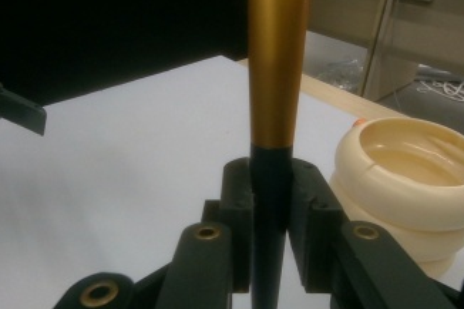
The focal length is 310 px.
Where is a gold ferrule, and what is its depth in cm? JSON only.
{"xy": [278, 7], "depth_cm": 6.4}
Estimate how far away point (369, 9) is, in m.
1.437
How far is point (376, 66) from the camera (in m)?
1.543
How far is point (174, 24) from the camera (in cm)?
96.0
